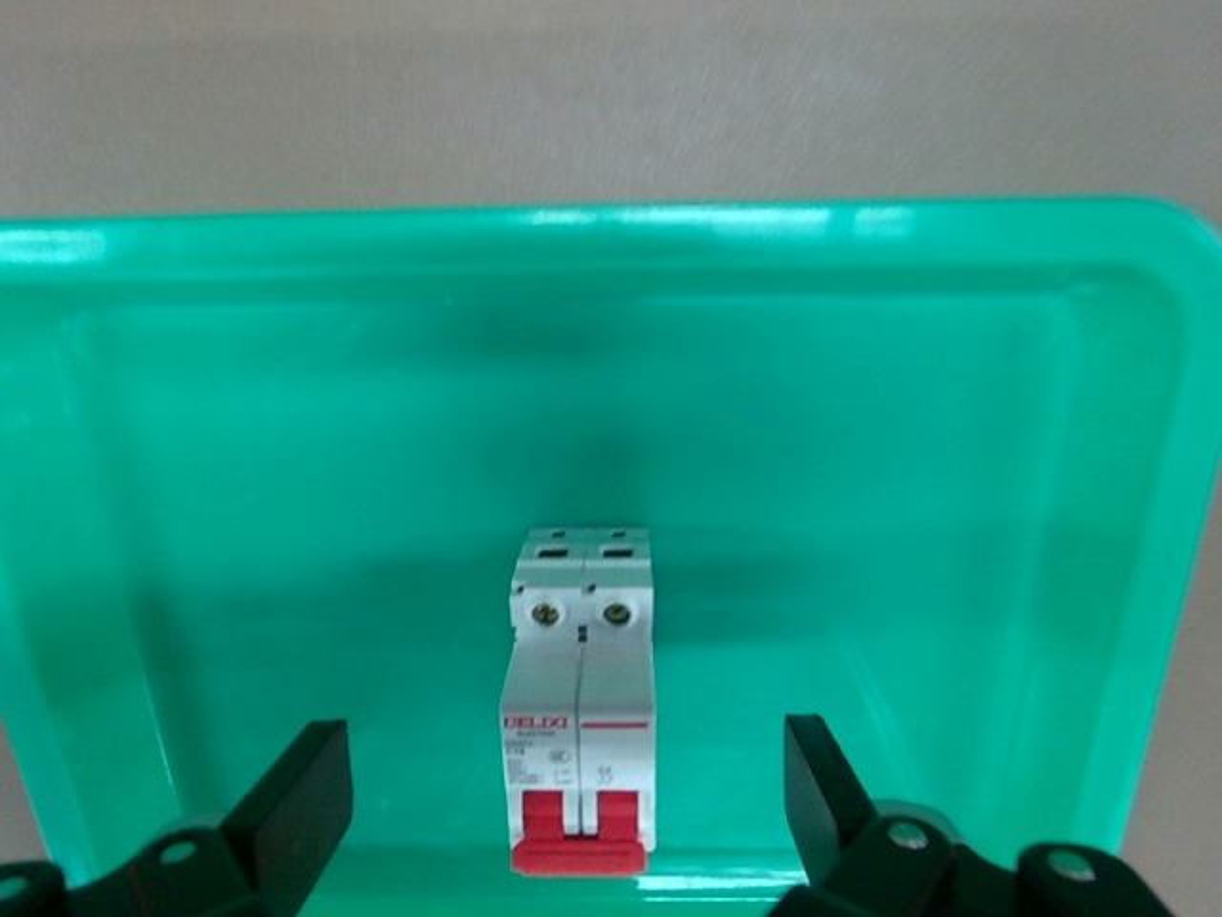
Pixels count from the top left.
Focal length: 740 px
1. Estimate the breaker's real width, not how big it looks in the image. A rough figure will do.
3 centimeters
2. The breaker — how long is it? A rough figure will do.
9 centimeters
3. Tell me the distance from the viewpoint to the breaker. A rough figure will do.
16 centimeters
